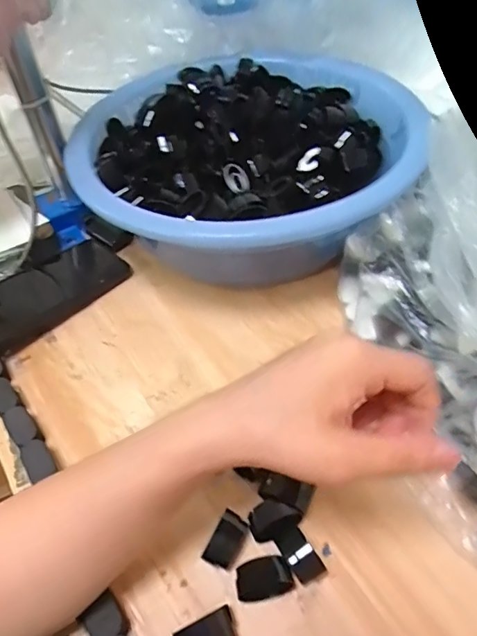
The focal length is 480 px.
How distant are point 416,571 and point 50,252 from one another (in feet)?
1.44

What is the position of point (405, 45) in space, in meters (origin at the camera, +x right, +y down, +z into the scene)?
(0.204, -0.335, 0.590)

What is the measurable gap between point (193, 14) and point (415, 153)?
396 mm

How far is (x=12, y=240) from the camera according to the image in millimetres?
497

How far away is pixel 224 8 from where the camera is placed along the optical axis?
62.0 centimetres

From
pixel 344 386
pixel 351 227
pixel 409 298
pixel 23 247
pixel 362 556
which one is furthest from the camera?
pixel 23 247

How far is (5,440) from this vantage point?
391mm

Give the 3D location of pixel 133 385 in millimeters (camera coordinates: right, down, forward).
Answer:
(-90, 58, 413)

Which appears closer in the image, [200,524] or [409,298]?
[200,524]

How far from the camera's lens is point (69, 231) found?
1.842 ft

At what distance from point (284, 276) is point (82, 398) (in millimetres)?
216

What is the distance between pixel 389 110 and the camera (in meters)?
0.51

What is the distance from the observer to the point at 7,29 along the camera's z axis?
1.544 feet

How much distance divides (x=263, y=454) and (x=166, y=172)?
0.37m

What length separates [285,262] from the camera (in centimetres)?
44.1

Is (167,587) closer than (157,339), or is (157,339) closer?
(167,587)

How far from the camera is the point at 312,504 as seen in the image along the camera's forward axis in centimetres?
32.7

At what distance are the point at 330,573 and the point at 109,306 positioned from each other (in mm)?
312

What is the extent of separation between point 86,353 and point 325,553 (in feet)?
0.86

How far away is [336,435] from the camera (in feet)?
0.72

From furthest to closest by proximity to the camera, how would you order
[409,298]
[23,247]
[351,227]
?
[23,247]
[351,227]
[409,298]

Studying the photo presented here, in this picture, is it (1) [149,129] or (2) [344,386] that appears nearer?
(2) [344,386]

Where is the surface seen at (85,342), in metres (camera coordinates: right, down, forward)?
(-0.142, 0.023, 0.446)
